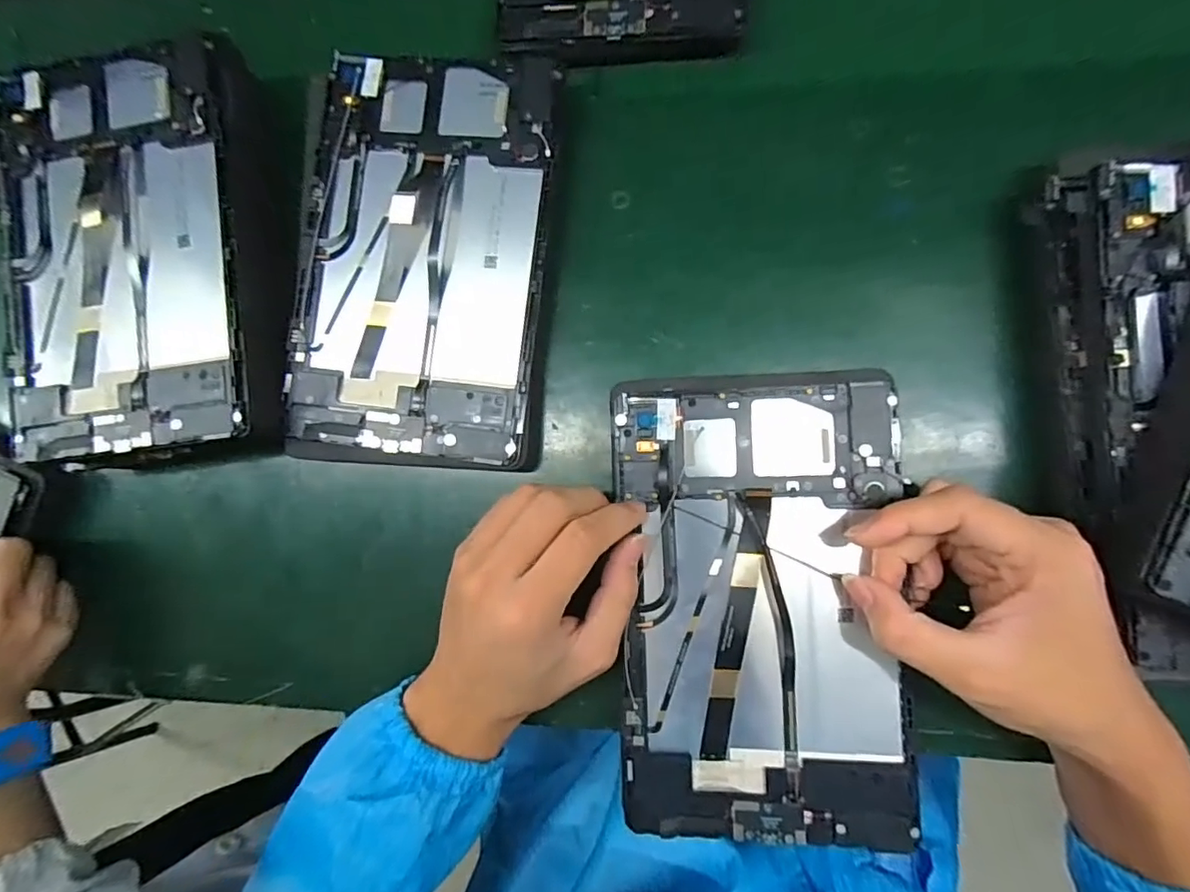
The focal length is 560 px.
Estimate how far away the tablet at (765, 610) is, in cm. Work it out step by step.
Endpoints: (759, 373), (775, 842)
Real size ≈ 25.3 cm
Apparent size = √((775 - 759)² + (842 - 373)²) = 469 px
Depth = focal length · real size / apparent size = 560 · 25.3 / 469 = 30.2 cm
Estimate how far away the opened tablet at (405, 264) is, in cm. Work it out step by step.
Endpoints: (428, 59), (410, 466)
Real size ≈ 24.4 cm
Apparent size = √((428 - 410)² + (466 - 59)²) = 407 px
Depth = focal length · real size / apparent size = 560 · 24.4 / 407 = 33.6 cm
